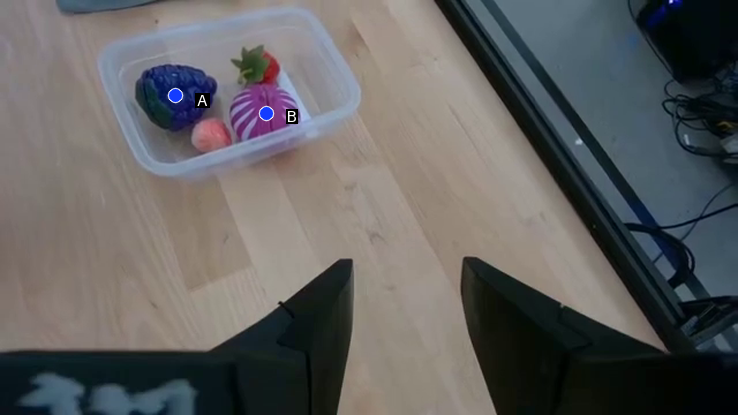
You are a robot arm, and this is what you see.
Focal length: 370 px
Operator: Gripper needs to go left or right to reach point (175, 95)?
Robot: left
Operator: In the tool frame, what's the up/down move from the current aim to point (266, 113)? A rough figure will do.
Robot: You need 1 inch up.
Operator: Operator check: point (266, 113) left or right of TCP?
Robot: My answer: left.
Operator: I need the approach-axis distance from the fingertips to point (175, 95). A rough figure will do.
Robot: Approximately 8 inches.
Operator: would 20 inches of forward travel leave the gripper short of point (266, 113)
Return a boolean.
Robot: false
